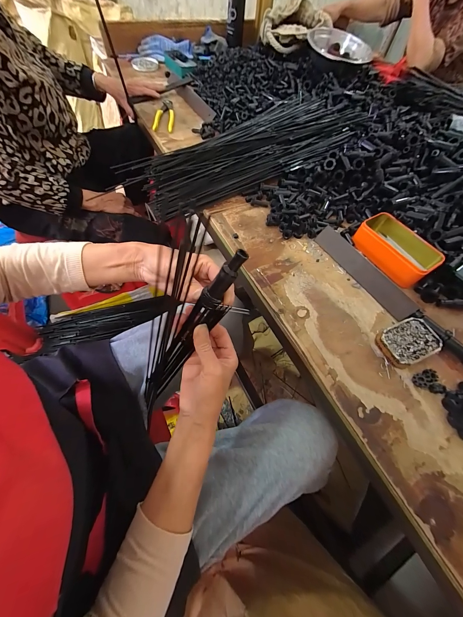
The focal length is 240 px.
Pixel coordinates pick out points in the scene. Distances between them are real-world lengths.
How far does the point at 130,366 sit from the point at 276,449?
0.284m

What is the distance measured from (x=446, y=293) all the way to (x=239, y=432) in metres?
0.439

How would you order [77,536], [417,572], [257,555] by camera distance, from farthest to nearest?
[417,572] > [257,555] > [77,536]

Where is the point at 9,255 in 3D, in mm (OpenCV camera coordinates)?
(-309, -73, 329)

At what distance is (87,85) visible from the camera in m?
0.722

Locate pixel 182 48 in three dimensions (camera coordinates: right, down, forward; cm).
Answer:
(-17.5, -92.8, 84.3)

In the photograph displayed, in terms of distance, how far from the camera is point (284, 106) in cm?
67.0

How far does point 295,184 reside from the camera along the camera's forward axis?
1.804ft

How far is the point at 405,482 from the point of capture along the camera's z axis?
0.941 feet

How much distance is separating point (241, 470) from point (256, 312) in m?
0.879

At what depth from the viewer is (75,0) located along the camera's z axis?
1291mm

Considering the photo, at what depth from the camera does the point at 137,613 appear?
23.2 cm

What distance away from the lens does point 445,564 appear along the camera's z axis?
0.833ft

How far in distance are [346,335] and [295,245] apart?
0.201 m

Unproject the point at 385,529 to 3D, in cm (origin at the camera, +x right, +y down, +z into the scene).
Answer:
(44.5, 64.2, 68.5)

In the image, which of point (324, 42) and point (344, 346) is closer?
point (344, 346)

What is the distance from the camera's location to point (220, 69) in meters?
0.755

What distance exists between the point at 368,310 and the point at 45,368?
1.918 ft

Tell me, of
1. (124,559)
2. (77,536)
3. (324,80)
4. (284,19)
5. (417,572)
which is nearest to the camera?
(124,559)

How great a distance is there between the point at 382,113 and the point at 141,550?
1024 millimetres

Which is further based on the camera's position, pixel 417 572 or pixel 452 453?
pixel 417 572

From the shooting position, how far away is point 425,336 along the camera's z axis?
371 millimetres

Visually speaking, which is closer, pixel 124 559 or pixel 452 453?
pixel 124 559
